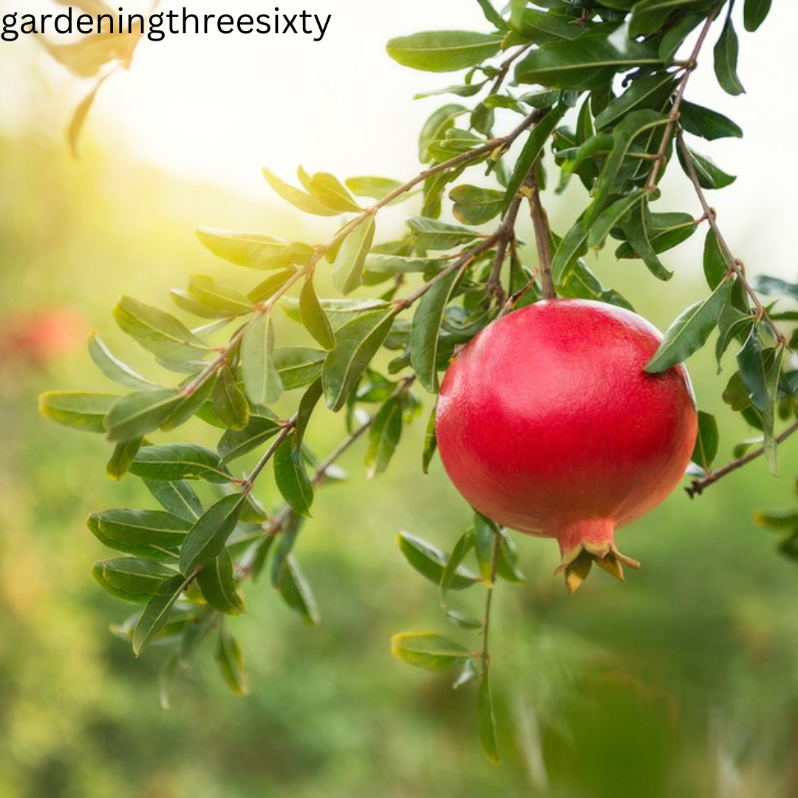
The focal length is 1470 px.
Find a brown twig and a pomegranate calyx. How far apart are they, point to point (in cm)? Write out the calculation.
Brown twig: pixel (724, 244), depth ≈ 51.8 cm
Pomegranate calyx: pixel (586, 561), depth ≈ 51.7 cm
Offset across the image ≈ 12.2 cm
Depth offset = 51.8 - 51.7 = 0.1 cm
Total distance = √(offset across the image² + depth offset²) = √(12.2² + 0.1²) = 12.2 cm
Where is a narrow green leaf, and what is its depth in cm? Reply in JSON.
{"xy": [431, 329], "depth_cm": 52.7}
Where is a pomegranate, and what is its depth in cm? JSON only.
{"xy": [565, 426], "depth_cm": 48.5}
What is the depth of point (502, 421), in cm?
49.1
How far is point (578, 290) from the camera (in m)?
0.594
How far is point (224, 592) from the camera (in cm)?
53.5
